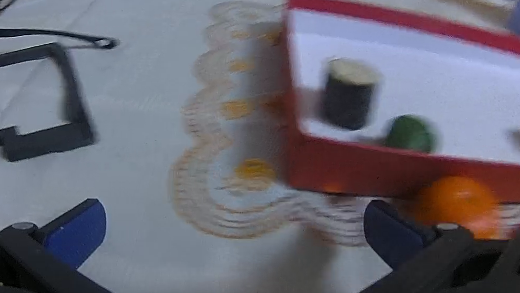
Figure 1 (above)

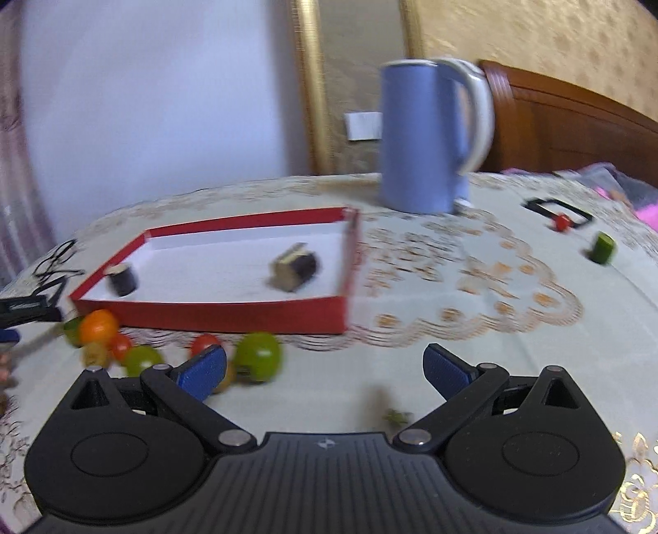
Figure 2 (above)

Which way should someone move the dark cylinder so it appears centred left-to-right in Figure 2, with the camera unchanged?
right
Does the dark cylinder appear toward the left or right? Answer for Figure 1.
right
